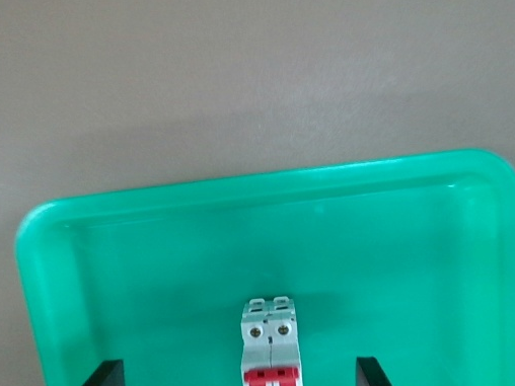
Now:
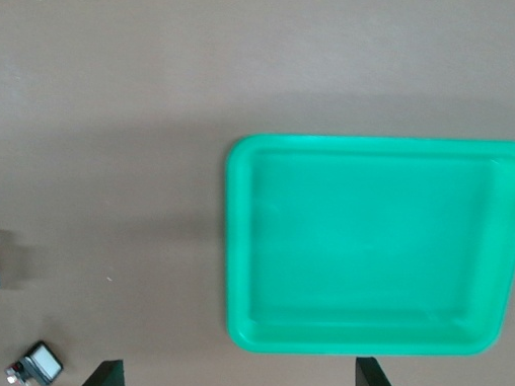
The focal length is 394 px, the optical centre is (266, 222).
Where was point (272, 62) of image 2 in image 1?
[66, 85]
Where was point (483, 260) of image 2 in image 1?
[469, 346]
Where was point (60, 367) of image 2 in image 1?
out of view
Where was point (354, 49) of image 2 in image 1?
[185, 45]
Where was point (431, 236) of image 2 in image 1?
[375, 317]
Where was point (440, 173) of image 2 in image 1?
[367, 216]
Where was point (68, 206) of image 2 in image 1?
out of view
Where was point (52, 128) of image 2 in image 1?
out of view
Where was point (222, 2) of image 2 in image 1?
out of view
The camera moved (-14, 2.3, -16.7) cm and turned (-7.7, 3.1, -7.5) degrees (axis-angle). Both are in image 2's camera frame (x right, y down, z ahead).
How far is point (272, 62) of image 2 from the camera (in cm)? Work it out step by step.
Same point in image 1: (66, 85)
Lens distortion: small
With the camera's turn undone = (66, 85) rotated by (7.7, -3.1, 7.5) degrees = (50, -12)
Parallax in x = 50 - 272 = -222 px
Pixels from centre = 50 - 266 = -216 px
Depth = (focal length * move right - pixels from centre * move ahead) / parallax = (394 * (-14) - (-216) * (-16.7)) / (-222) = (-5516 - 3607.2) / (-222) = -9123.2 / (-222) = 41.1 cm
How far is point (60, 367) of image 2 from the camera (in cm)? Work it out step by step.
Same point in image 1: out of view, so can't triangulate
Estimated depth: about 50.7 cm
